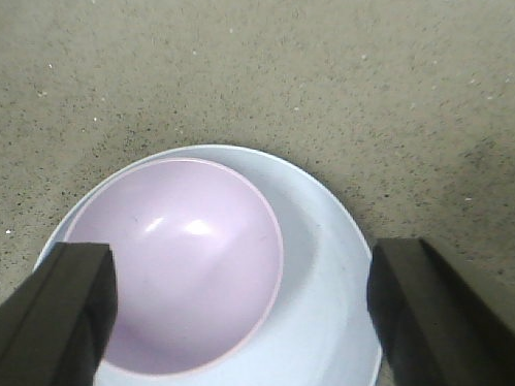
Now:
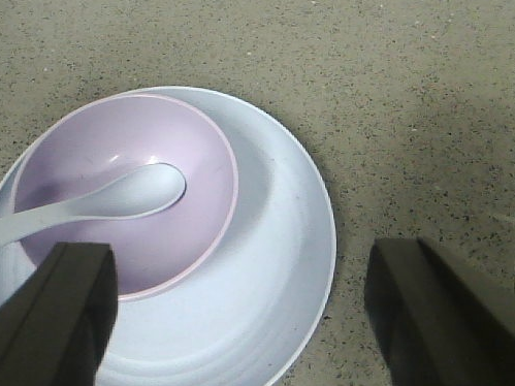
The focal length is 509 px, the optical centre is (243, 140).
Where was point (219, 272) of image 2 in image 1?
[260, 346]
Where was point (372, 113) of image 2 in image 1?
[423, 178]
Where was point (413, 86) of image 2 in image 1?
[467, 150]
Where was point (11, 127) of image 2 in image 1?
[61, 177]
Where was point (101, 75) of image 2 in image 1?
[149, 127]
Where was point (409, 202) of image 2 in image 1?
hidden
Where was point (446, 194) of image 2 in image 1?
[501, 272]
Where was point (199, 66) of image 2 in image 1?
[246, 120]
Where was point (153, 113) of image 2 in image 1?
[199, 176]
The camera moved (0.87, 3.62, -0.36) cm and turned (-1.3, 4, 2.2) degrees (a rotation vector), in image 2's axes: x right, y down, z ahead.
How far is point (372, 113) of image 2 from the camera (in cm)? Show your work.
Match in image 1: (423, 178)
Lens distortion: small
With the camera's turn undone = (423, 178) rotated by (1.3, -4, -2.2) degrees = (385, 160)
Disparity in y = 160 − 113 = 47 px
Pixels from centre = 160 − 140 = 20 px
Depth = (focal length × move down − pixels from centre × move ahead) ÷ disparity = (509 × 3.62 − 20 × (-0.36)) ÷ 47 = (1842.58 − (-7.2)) ÷ 47 = 1849.78 ÷ 47 = 39.4 cm
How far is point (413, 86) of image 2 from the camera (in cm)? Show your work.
Match in image 1: (467, 150)
Lens distortion: small
With the camera's turn undone = (467, 150) rotated by (1.3, -4, -2.2) degrees = (426, 131)
Disparity in y = 131 − 86 = 45 px
Pixels from centre = 131 − 140 = -9 px
Depth = (focal length × move down − pixels from centre × move ahead) ÷ disparity = (509 × 3.62 − (-9) × (-0.36)) ÷ 45 = (1842.58 − 3.24) ÷ 45 = 1839.34 ÷ 45 = 40.9 cm
